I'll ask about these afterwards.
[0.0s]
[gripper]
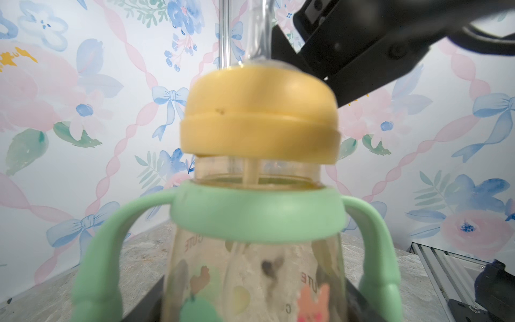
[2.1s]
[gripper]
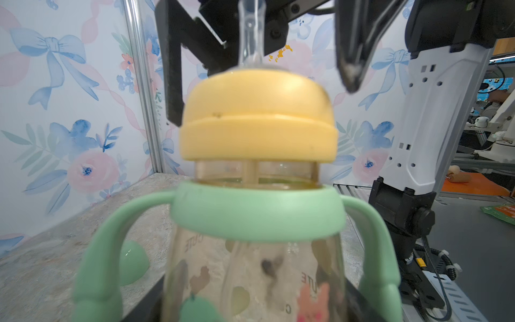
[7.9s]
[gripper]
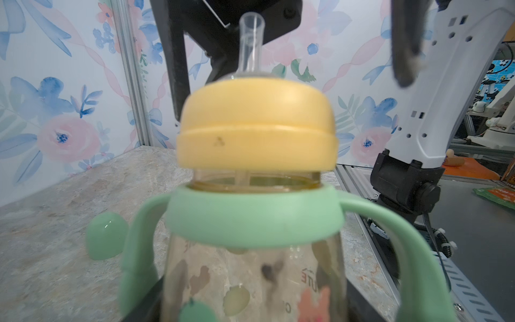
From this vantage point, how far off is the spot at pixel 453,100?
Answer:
~23.5 centimetres.
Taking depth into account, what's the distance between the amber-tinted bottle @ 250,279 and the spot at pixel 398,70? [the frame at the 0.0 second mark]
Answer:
~11.2 centimetres.
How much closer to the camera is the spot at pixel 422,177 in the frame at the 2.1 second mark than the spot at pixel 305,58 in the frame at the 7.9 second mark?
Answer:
23.2 centimetres.
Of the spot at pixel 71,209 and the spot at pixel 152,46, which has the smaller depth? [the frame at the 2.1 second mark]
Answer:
The spot at pixel 71,209.
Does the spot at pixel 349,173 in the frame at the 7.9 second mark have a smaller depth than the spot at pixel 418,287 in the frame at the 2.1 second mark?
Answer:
No.
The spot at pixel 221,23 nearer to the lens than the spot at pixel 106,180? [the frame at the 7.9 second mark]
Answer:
Yes.
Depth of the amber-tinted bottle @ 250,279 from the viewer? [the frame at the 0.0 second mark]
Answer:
~4.6 centimetres.
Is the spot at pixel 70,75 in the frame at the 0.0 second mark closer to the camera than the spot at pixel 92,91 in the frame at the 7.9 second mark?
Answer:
Yes.
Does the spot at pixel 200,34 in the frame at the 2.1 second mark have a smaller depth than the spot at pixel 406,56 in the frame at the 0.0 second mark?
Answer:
No.
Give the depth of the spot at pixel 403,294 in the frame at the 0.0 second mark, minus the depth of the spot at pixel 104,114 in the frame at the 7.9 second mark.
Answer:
-21.2 centimetres.
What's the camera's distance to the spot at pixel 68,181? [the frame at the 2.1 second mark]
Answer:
~48.7 centimetres.
